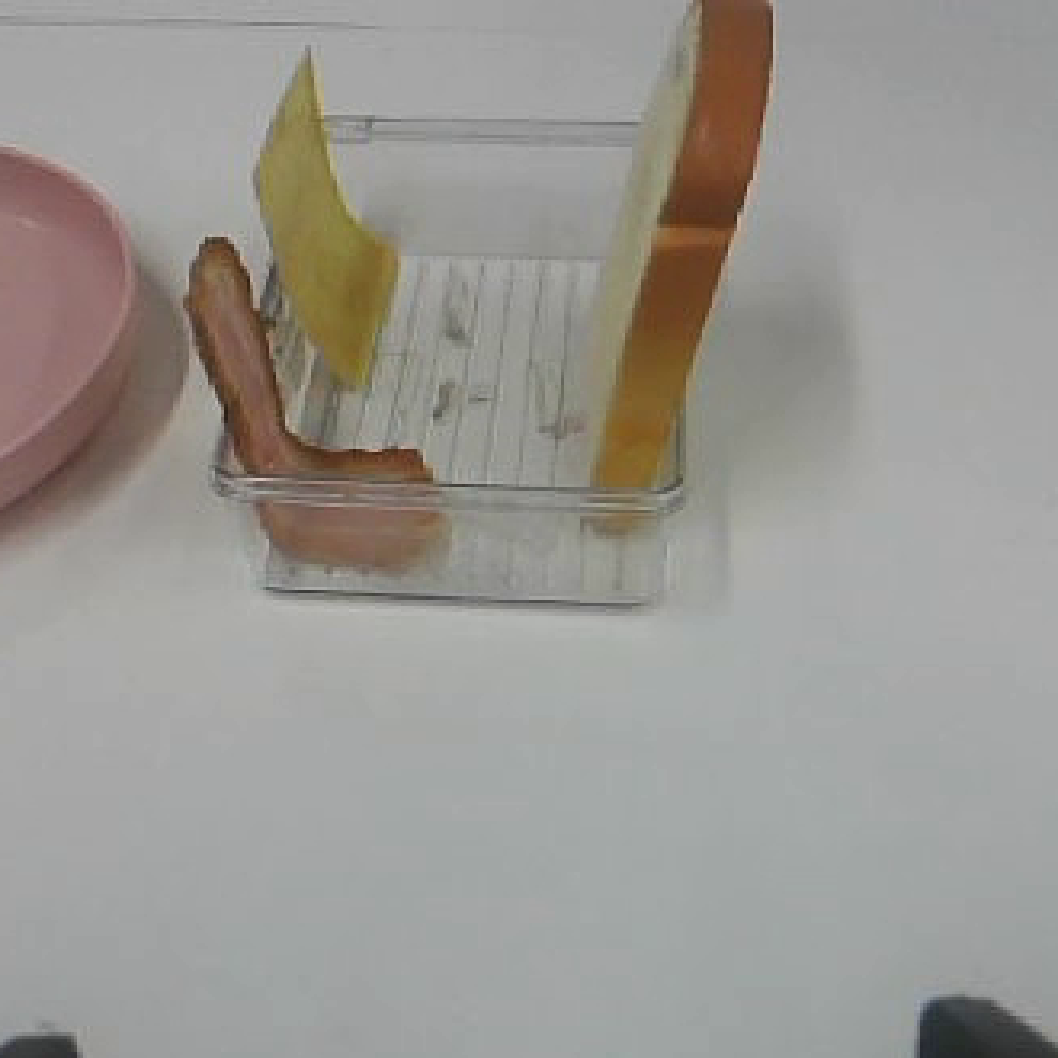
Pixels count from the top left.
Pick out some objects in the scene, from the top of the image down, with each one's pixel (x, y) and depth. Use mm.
bread slice: [700, 133]; 401 mm
clear plastic container: [498, 229]; 578 mm
yellow cheese slice: [338, 277]; 541 mm

